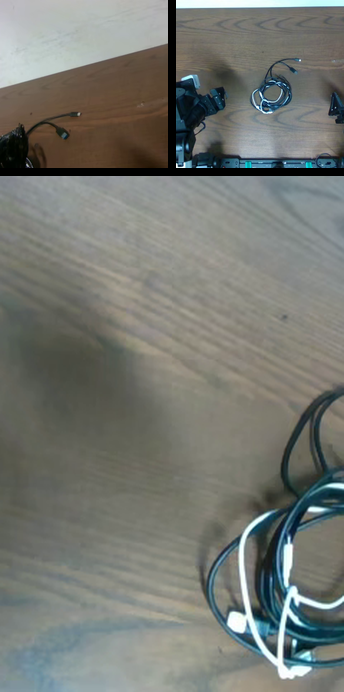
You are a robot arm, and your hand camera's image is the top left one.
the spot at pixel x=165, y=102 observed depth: 31.1 centimeters
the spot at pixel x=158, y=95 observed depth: 33.6 centimeters
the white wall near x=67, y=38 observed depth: 59.3 centimeters
